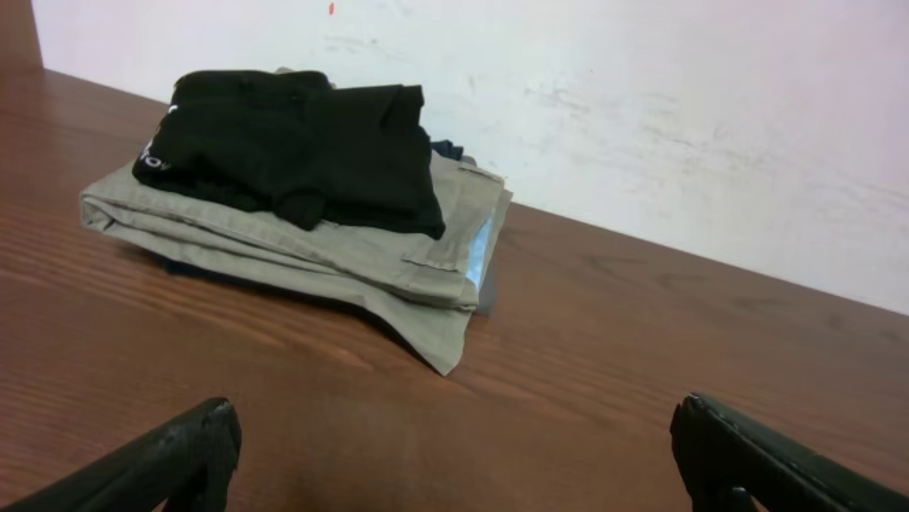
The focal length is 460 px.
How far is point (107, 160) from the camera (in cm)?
44.1
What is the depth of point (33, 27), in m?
0.552
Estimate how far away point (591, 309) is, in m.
0.453
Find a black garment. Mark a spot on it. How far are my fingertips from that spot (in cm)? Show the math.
Where the fingertips would meet: at (454, 420), depth ≈ 9.5 cm
Black garment: at (276, 142), depth ≈ 33.0 cm
Forward = object depth - fingertip depth = 33.0 - 9.5 = 23.5 cm
Right of the fingertips ≈ -13.0 cm
Down from the fingertips ≈ -11.5 cm
Distance = sqrt(forward^2 + right^2 + down^2) = sqrt(23.5^2 + (-13.0)^2 + (-11.5)^2) = 29.2 cm
